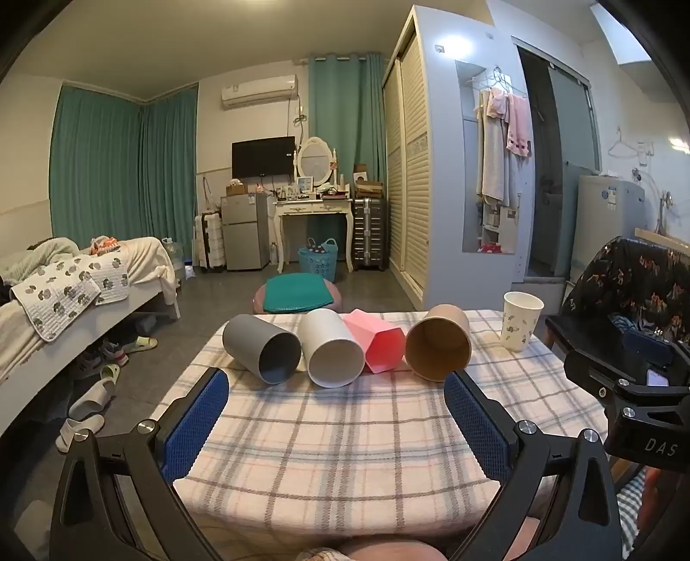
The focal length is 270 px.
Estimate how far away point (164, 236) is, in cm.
299.9
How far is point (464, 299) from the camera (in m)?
1.474
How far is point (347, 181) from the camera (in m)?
2.643
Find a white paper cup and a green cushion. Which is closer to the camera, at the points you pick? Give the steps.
White paper cup: pixel (523, 308), depth ≈ 32.2 cm
Green cushion: pixel (291, 293), depth ≈ 75.5 cm
Depths: 32.2 < 75.5
Answer: white paper cup
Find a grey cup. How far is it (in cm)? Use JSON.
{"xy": [243, 334], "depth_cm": 32.6}
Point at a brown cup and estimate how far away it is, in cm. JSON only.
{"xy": [437, 343], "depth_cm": 38.1}
